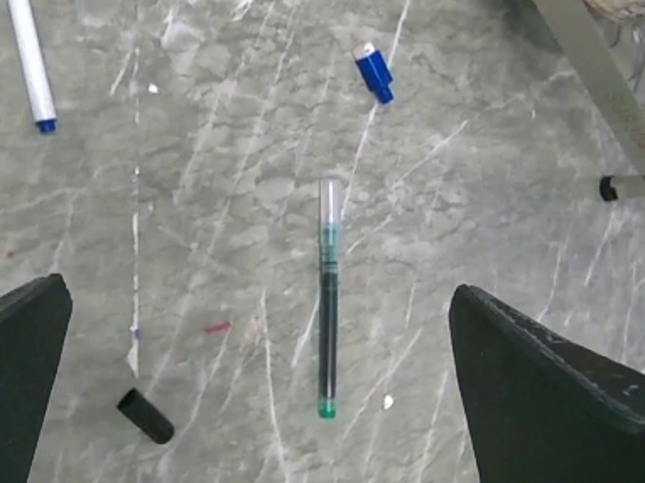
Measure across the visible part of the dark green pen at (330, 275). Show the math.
Physical size: about 14.2 cm
Opposite edges: (330, 179), (330, 417)
Size in the image = 417 - 179 = 238 px
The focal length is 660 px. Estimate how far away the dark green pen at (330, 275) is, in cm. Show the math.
Distance from the camera = focal length * physical size / size in the image = 660 * 14.2 / 238 = 39.4 cm
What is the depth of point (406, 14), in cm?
45.1
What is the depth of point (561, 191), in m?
0.549
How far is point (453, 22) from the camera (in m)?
0.479
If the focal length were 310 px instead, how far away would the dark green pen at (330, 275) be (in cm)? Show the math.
Distance from the camera = focal length * physical size / size in the image = 310 * 14.2 / 238 = 18.5 cm
